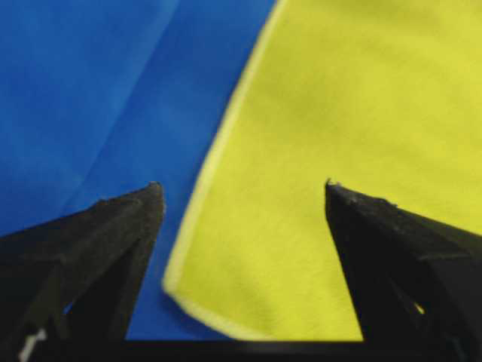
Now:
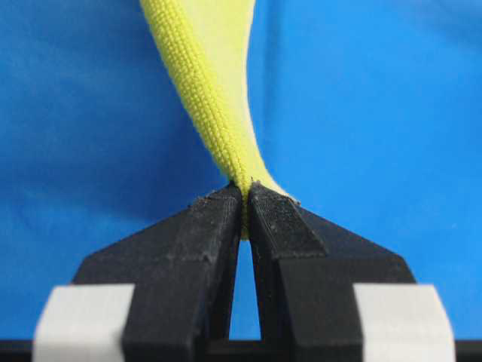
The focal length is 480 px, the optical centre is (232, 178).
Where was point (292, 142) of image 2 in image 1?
out of view
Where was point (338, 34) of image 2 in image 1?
out of view
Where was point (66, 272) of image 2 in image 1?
out of view
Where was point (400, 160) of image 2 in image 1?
out of view
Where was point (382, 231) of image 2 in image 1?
out of view
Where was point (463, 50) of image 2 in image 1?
out of view
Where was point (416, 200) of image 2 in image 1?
out of view
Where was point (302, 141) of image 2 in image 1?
out of view
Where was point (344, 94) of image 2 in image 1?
out of view
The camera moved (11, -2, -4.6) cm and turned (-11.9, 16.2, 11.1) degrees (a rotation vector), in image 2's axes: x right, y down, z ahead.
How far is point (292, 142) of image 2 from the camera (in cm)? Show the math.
Same point in image 1: out of view, so can't triangulate
Estimated depth ≈ 33.4 cm
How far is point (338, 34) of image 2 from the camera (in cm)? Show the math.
Same point in image 1: out of view, so can't triangulate
Estimated depth ≈ 35.8 cm
